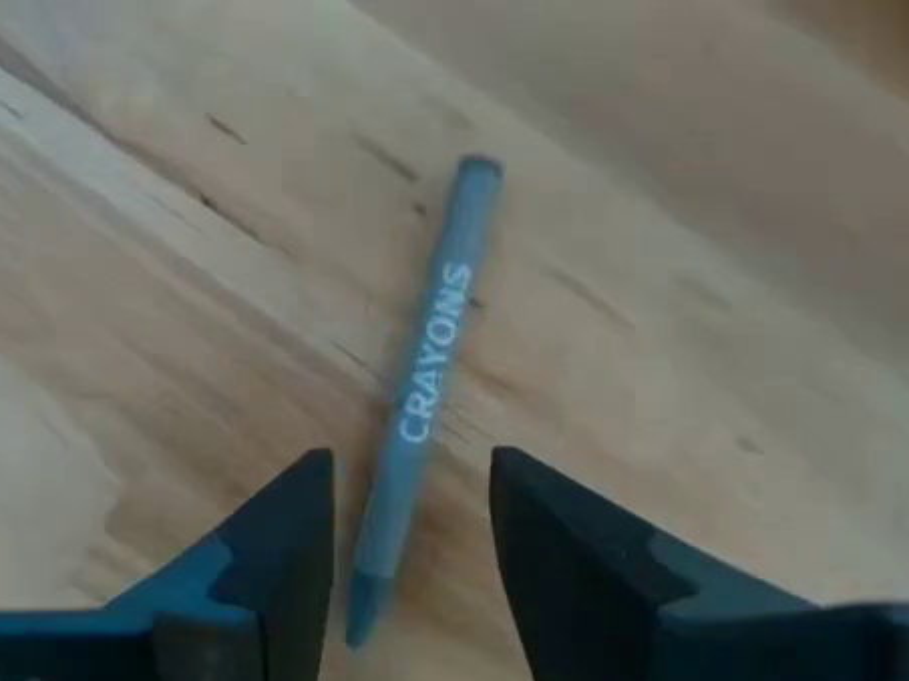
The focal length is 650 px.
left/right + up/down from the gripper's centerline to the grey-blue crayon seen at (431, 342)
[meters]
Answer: The move is 0.003m right and 0.018m up.
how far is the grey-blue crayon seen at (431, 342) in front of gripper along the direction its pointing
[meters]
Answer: The grey-blue crayon seen at (431, 342): 0.015m.
